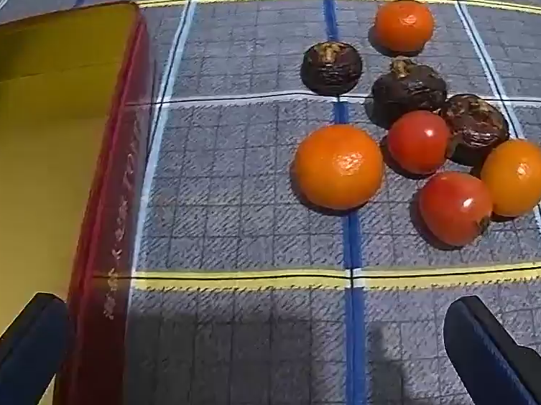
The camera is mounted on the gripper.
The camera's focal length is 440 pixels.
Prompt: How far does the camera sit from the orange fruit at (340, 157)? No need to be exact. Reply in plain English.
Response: The distance between the lens and the orange fruit at (340, 157) is 18 cm.

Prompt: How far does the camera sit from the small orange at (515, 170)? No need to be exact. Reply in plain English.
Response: The distance between the lens and the small orange at (515, 170) is 18 cm.

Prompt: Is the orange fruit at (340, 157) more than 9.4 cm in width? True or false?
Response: False

